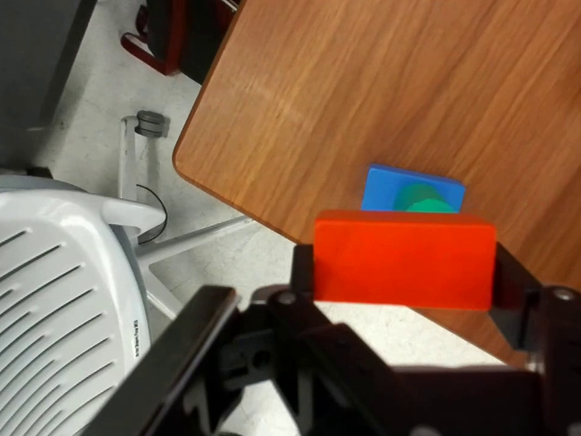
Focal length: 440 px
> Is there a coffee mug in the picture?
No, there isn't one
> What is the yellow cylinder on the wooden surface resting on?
The cylinder is green; it's on a blue block
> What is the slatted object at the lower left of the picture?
A white plastic chair
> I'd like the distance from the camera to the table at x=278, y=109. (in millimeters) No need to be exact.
299 mm
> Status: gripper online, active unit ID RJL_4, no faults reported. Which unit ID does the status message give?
RJL_4
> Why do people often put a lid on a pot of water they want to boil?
The lid traps heat, so the water boils sooner.
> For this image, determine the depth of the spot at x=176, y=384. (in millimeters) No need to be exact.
89 mm
